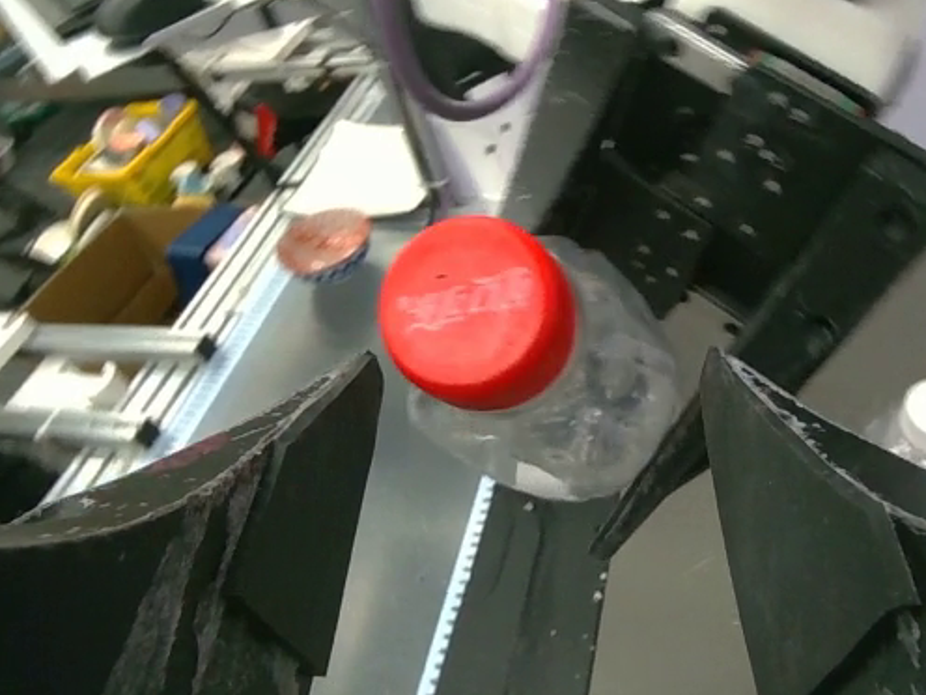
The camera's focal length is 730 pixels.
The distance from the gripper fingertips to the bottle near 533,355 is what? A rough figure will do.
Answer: 4 cm
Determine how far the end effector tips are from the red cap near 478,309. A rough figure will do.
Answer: 4 cm
